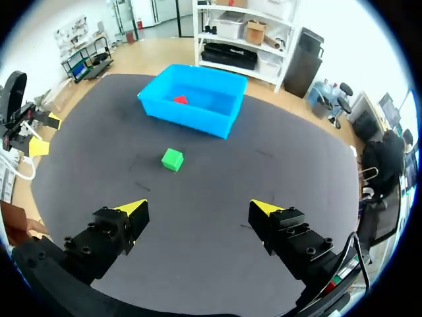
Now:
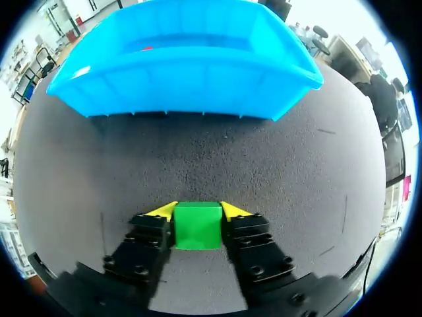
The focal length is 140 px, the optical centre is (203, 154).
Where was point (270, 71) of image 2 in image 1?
[211, 116]
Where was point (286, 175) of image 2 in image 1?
[221, 162]
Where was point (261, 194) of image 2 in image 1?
[206, 164]
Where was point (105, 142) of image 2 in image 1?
[154, 128]
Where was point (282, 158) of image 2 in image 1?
[222, 154]
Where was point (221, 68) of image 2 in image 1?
[198, 114]
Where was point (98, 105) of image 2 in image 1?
[156, 113]
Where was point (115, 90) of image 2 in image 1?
[167, 110]
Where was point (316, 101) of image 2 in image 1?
[263, 136]
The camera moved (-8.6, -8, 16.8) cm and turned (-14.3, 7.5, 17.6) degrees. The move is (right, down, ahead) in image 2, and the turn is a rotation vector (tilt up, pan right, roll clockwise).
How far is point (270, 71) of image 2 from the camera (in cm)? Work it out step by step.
Same point in image 1: (211, 116)
Lens distortion: too large to triangulate
Depth ≈ 6.3 cm
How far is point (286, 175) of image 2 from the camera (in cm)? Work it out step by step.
Same point in image 1: (221, 162)
Lens distortion: too large to triangulate
Depth ≈ 11.5 cm
